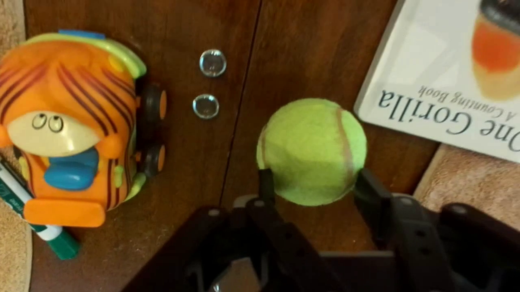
Depth estimate for the orange toy car near <69, 133>, please.
16.4 centimetres
Depth estimate for the green ball near <310, 150>, please.
14.8 centimetres
Any idea how wide the green ball near <310, 150> is?
5.5 centimetres
